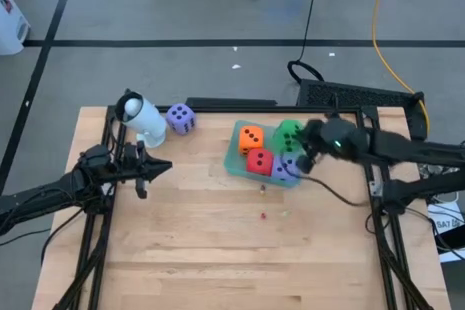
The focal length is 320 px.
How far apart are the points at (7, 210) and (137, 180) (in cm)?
31.5
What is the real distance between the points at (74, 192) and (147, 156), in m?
0.21
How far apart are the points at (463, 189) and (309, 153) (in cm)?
37.5
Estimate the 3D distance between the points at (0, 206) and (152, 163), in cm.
37.9
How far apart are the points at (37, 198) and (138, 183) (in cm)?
25.4
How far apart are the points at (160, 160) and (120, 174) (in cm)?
11.5
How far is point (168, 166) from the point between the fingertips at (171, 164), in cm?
1.5
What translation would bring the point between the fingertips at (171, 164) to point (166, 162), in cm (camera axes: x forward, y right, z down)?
-0.5, -1.3, -0.6
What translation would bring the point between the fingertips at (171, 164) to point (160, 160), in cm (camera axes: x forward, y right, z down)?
-0.5, -3.1, -1.2
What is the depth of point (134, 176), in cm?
88.8
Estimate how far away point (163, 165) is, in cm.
90.7
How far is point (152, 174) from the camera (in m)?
0.91
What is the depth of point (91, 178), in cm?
83.5
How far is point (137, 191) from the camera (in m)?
0.83
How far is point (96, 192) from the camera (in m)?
0.92
